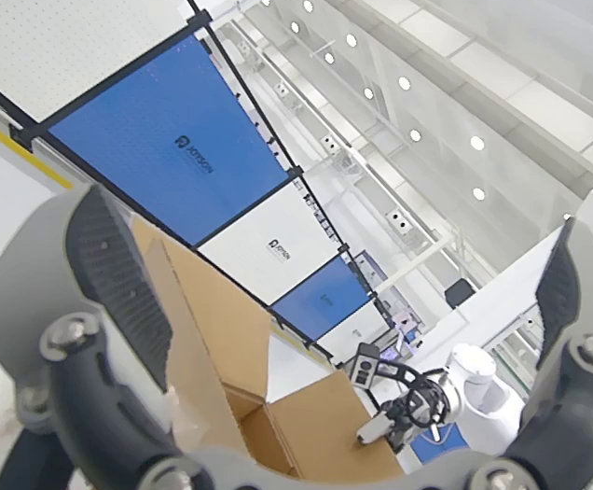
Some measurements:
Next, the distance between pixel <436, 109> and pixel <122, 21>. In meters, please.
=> 9.070 m
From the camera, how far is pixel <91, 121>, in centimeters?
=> 246.5 cm
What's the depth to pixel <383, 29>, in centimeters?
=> 996.4 cm
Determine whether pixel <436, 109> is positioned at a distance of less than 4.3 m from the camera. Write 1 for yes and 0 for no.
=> 0
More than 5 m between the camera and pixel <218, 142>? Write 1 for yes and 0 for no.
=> 0
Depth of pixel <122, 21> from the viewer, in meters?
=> 2.137 m
